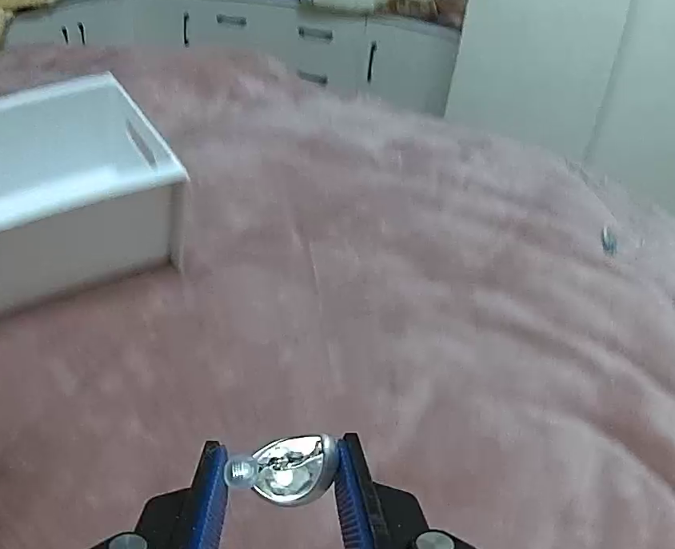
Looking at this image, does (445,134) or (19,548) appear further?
(445,134)

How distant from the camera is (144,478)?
0.25 m

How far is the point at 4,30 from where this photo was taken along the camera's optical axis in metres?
1.25

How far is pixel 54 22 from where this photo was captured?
1.46 metres

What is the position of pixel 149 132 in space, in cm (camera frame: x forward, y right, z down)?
(36.0, -14.5, -11.6)

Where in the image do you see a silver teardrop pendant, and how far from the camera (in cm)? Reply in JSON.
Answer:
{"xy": [293, 473], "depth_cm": 10.6}

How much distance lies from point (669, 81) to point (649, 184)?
0.929 ft

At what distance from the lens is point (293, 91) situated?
75.1 cm

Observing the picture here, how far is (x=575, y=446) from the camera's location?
30.5 centimetres

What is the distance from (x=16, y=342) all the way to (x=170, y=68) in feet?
1.63

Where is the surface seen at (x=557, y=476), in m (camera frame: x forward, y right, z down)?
(0.285, 0.150, 0.129)

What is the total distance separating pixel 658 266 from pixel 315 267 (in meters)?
0.42

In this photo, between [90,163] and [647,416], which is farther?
[90,163]

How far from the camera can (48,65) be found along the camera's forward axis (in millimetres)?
798

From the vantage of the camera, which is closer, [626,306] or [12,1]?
[626,306]

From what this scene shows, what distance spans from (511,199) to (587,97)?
74.1cm

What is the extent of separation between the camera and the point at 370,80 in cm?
159.8

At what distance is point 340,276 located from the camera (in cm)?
41.0
